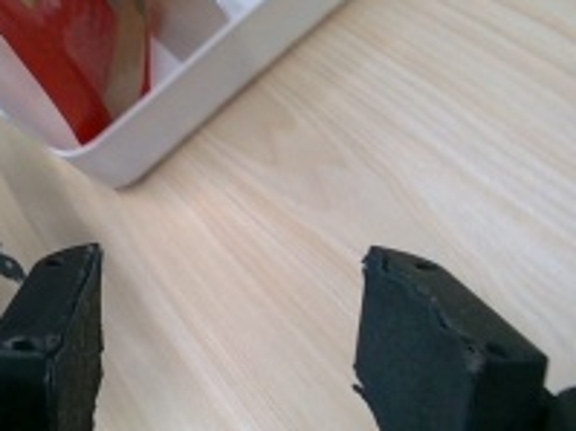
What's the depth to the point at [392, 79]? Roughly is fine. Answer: about 13 inches
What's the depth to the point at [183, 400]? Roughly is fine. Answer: about 11 inches
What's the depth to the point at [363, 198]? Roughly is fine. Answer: about 12 inches
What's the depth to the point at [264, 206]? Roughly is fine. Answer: about 13 inches
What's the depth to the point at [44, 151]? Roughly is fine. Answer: about 15 inches
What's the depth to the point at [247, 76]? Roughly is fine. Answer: about 14 inches
